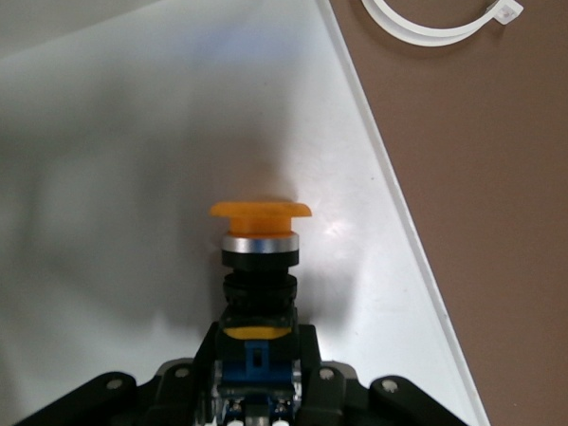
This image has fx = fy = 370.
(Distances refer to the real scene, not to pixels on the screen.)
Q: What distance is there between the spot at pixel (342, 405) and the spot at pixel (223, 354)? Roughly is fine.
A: Approximately 4 centimetres.
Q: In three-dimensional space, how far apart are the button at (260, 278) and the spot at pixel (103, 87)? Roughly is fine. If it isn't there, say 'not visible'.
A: It's about 10 centimetres.
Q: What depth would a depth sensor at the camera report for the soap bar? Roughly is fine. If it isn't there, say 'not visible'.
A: not visible
